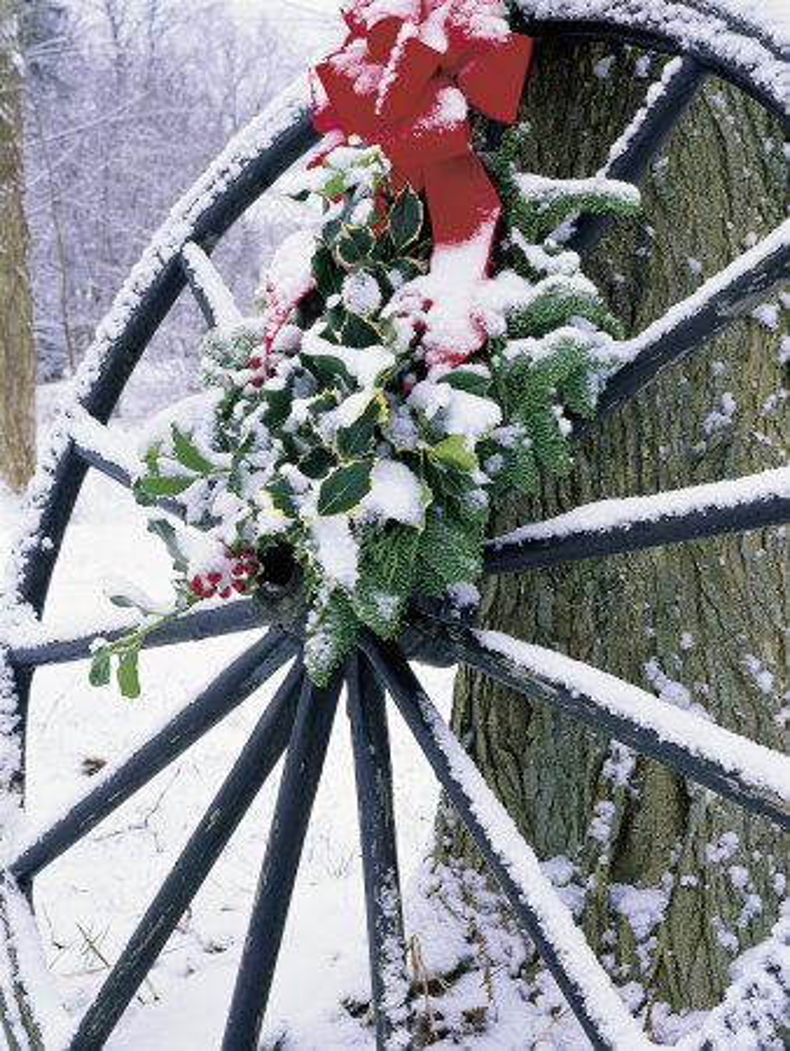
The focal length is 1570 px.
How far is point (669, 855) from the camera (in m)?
1.54
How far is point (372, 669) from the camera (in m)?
1.43
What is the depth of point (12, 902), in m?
1.65
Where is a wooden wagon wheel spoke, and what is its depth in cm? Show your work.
Location: (157, 753)
Opposite edges: (15, 877), (288, 638)
Apparent span = √((288 − 15)² + (877 − 638)²) = 363 px
Actual span ≈ 35.0 cm
Depth = focal length × actual span ÷ apparent span = 1570 × 35.0 ÷ 363 = 151.4 cm
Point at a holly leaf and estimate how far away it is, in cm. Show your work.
Location: (405, 218)
Opposite edges: (400, 251), (410, 188)
Apparent span = √((410 − 400)² + (251 − 188)²) = 64 px
Actual span ≈ 5.2 cm
Depth = focal length × actual span ÷ apparent span = 1570 × 5.2 ÷ 64 = 127.6 cm
